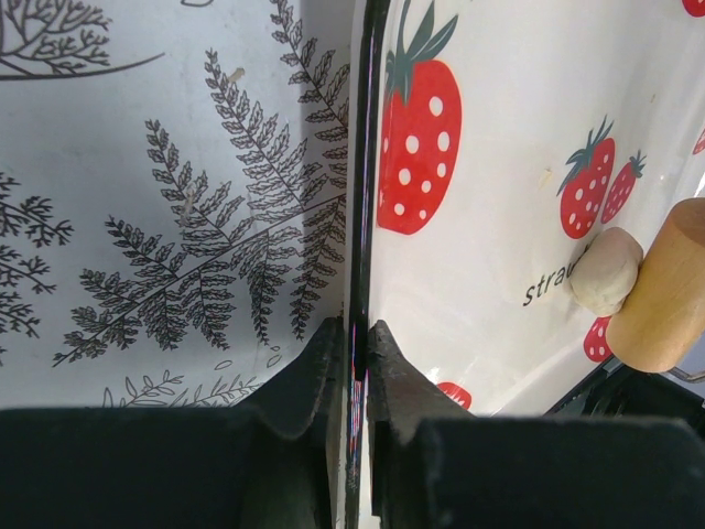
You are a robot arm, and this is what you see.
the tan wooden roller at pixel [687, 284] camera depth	21.8 cm
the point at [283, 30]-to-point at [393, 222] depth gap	4.2 cm
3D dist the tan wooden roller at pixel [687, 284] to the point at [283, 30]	21.7 cm
